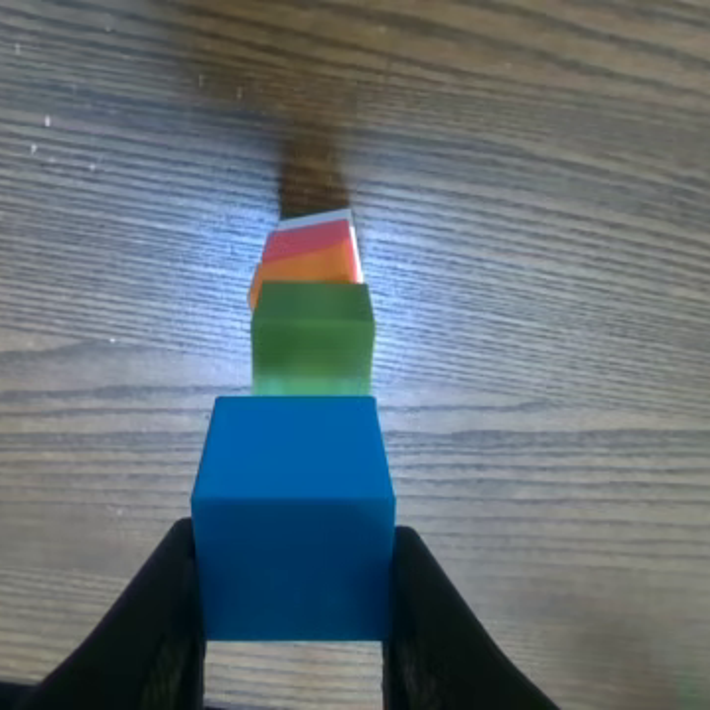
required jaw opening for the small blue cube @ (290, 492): 0.025 m.
